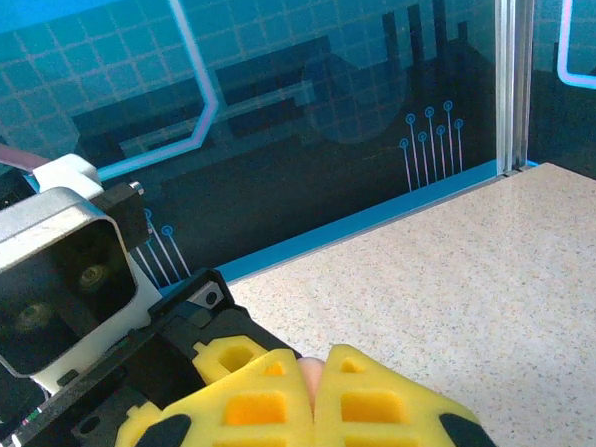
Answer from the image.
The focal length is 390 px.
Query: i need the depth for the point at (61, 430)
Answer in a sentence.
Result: The point at (61, 430) appears at a camera distance of 12.7 cm.
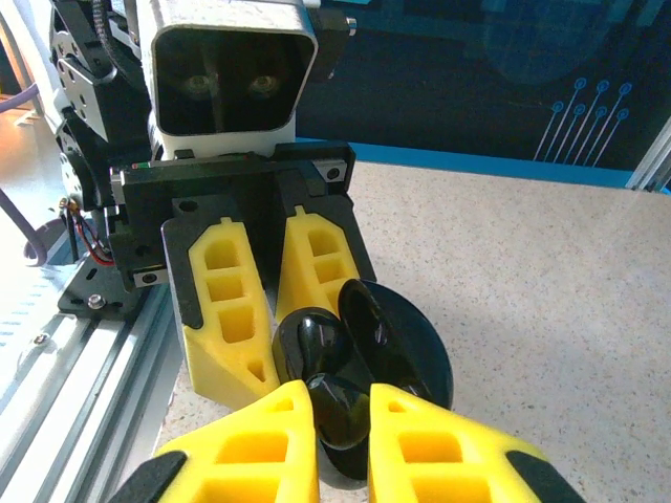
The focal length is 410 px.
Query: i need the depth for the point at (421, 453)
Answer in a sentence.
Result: The point at (421, 453) appears at a camera distance of 7.1 cm.
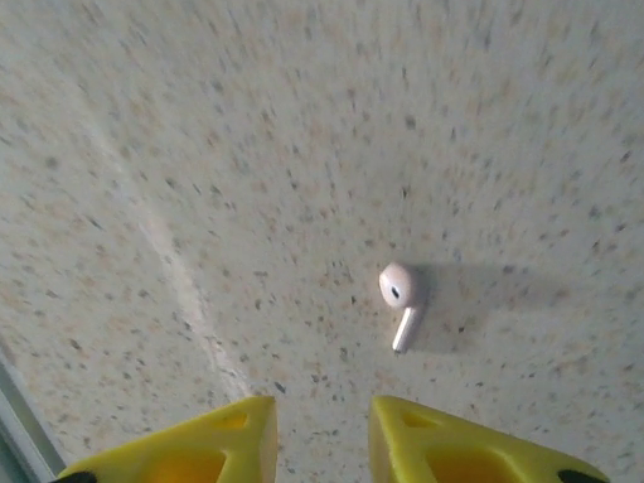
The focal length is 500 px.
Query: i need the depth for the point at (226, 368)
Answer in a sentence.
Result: The point at (226, 368) appears at a camera distance of 19.3 cm.
